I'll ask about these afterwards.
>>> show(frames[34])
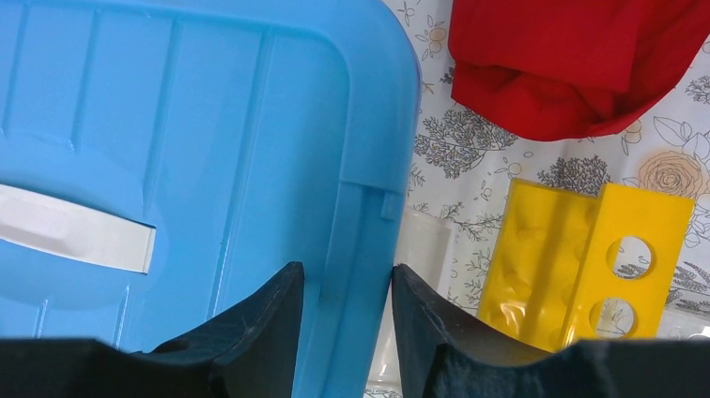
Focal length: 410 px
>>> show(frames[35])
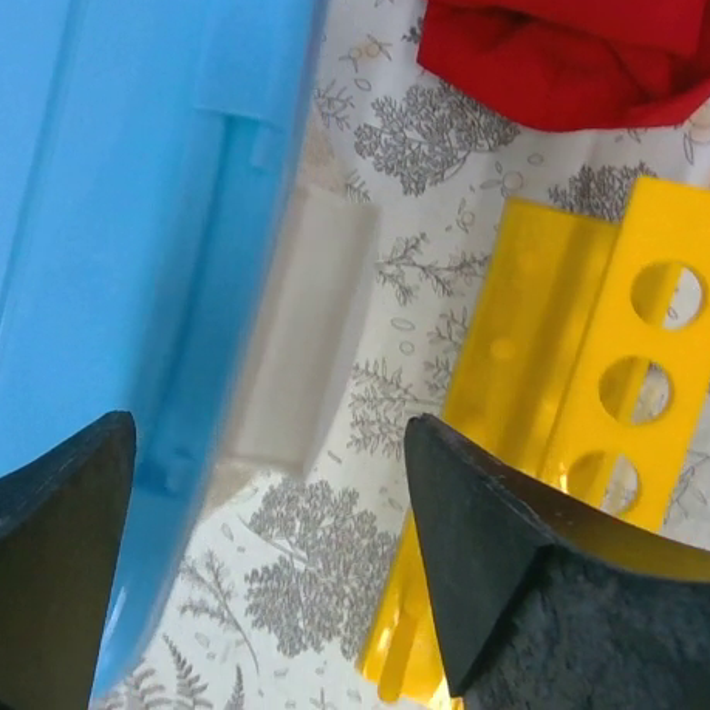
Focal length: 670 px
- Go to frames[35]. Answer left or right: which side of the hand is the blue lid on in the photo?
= left
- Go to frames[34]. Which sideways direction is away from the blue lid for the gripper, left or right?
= right
